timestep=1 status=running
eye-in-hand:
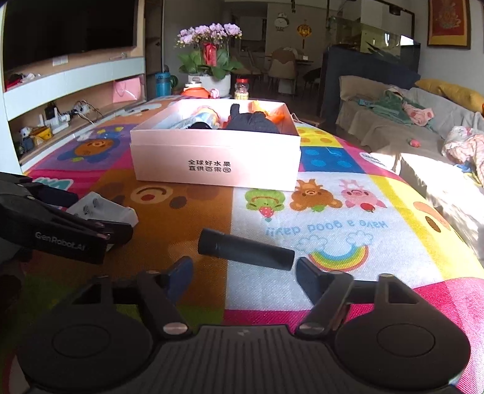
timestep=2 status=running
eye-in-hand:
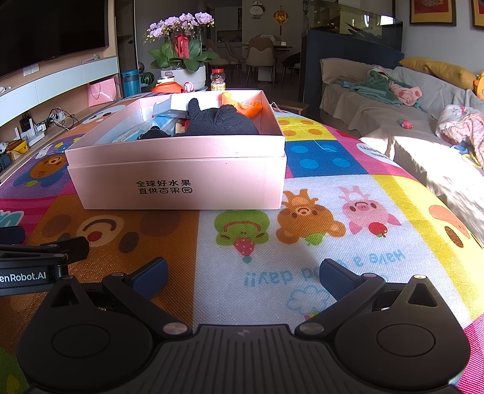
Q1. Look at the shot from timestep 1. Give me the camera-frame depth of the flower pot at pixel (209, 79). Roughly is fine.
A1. 1148 mm or so.

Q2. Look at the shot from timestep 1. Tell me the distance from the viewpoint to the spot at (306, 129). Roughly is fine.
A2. It's roughly 455 mm from the lens.

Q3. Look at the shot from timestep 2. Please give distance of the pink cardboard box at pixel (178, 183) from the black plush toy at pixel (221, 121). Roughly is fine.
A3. The distance is about 67 mm.

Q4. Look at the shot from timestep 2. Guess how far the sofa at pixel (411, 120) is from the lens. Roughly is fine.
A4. Somewhere near 809 mm.

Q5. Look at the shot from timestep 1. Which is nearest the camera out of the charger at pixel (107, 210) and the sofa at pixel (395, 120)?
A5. The charger is closest.

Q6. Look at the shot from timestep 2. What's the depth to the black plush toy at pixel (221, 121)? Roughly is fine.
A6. About 199 mm.

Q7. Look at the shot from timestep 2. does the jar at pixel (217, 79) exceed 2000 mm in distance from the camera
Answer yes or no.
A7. no

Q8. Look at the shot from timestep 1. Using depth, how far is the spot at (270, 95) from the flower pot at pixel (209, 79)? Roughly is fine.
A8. They're about 3028 mm apart.

